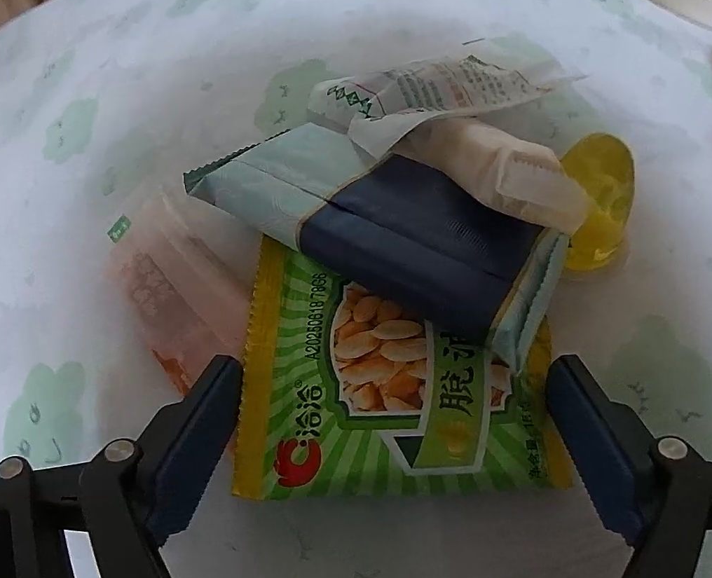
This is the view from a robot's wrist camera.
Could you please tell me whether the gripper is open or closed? It is open.
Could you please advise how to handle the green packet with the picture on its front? Please grip it gently by its sides, so that the wrapper doesn't tear and the contents aren't crushed.
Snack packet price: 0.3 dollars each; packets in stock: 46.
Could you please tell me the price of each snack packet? Each snack packet costs 0.3 dollars.
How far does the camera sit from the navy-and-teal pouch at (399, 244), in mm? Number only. 115
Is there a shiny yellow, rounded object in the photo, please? Yes, there is.
